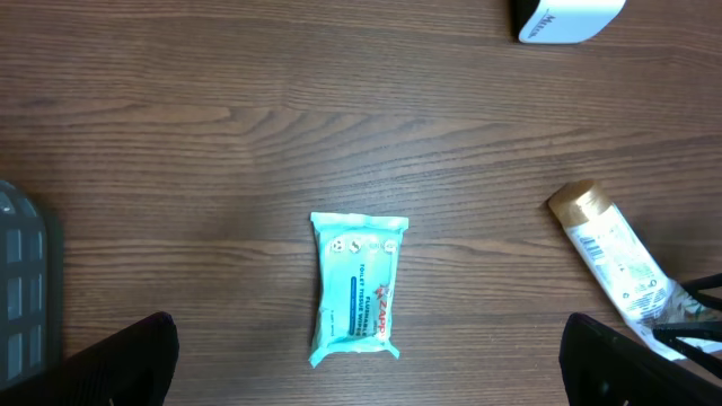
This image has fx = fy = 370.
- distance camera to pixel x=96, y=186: 31.5 centimetres.
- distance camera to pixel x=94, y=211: 31.3 centimetres.
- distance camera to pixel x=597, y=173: 38.7 centimetres.
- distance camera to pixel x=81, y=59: 32.3 centimetres.
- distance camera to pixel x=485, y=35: 38.3 centimetres.
